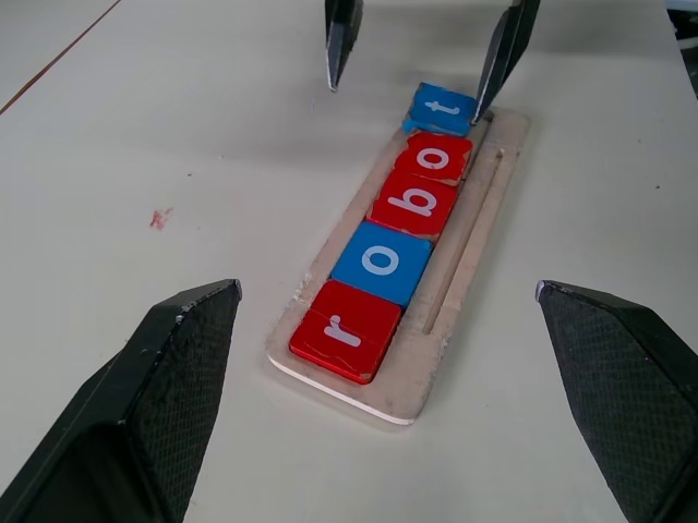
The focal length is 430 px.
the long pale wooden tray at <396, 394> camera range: 14.3 centimeters
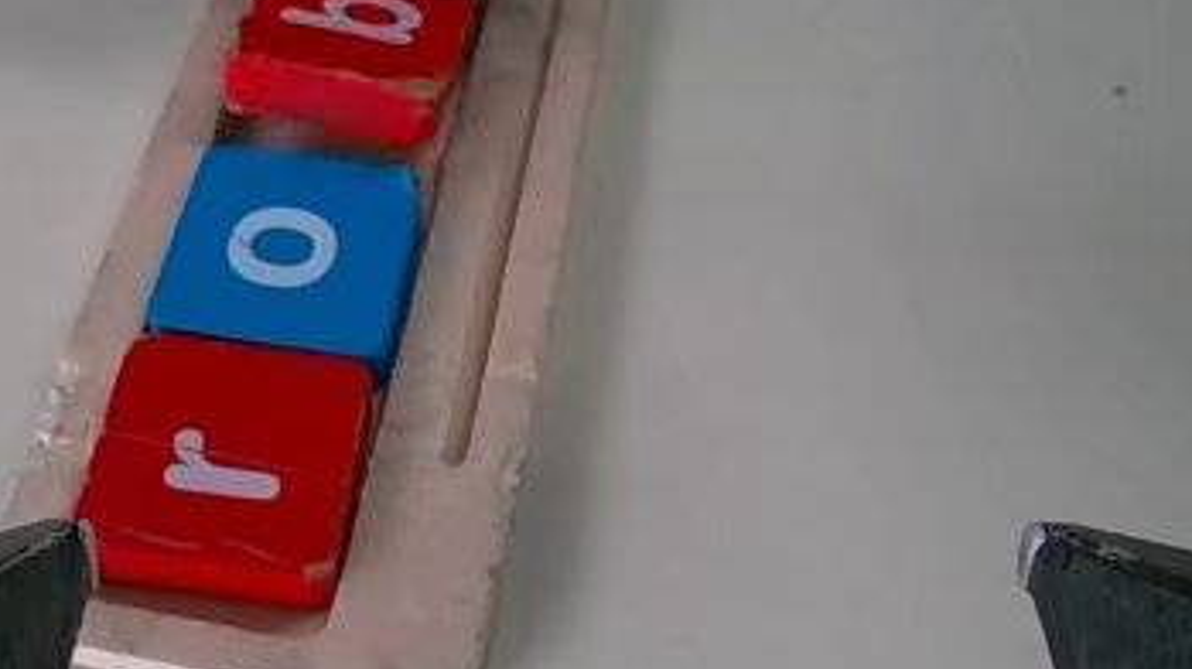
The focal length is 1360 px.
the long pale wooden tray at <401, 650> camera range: 15.3 centimeters
